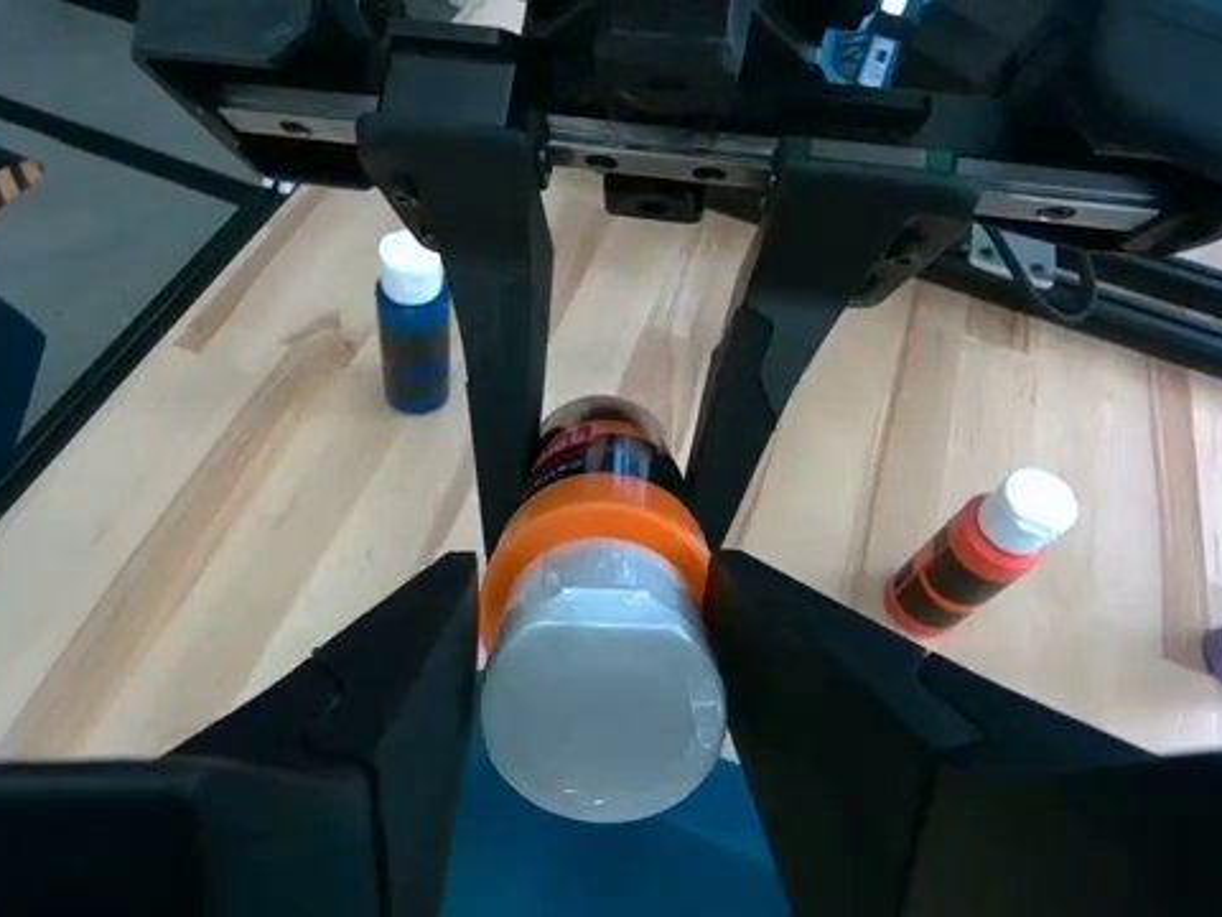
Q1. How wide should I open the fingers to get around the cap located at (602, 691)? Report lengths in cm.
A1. 2.5 centimeters

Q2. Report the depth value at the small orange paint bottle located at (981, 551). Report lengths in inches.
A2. 12.6 inches

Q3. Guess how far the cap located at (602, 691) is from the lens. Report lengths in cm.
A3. 8.9 centimeters

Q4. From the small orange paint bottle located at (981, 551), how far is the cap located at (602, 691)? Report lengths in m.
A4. 0.284 meters

